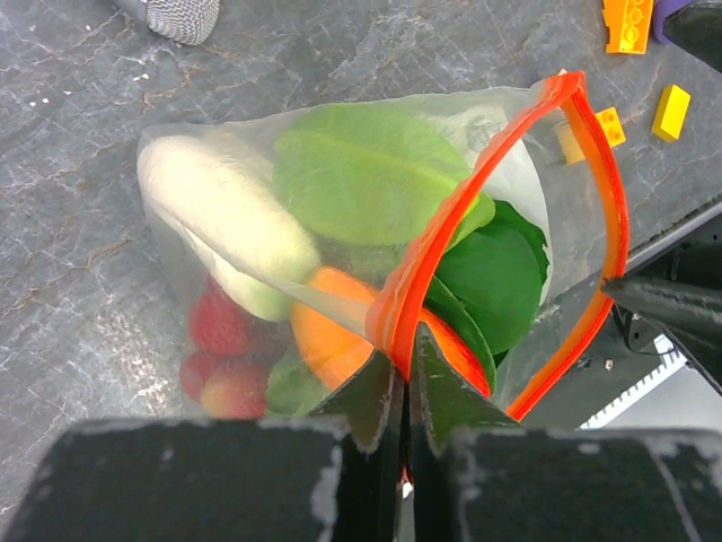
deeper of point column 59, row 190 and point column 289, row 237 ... point column 59, row 190
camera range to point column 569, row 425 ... 0.426 m
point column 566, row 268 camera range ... 0.431 m
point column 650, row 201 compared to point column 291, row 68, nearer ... point column 291, row 68
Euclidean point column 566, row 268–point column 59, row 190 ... 0.396 m
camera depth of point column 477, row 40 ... 0.409 m
